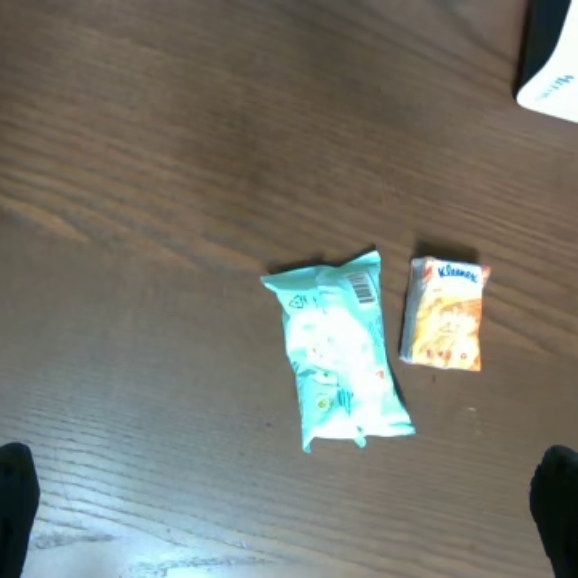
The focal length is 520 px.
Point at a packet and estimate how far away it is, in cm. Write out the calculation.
Location: (440, 344)
Endpoints: (439, 366), (453, 263)
Size in pixels = sqrt((453 - 439)**2 + (366 - 263)**2) = 104 px
True size ~ 7.0 cm
Distance from the camera = focal length * true size / size in pixels = 520 * 7.0 / 104 = 35.0 cm
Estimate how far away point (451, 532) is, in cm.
37.6
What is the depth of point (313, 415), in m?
0.33
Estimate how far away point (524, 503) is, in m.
0.39
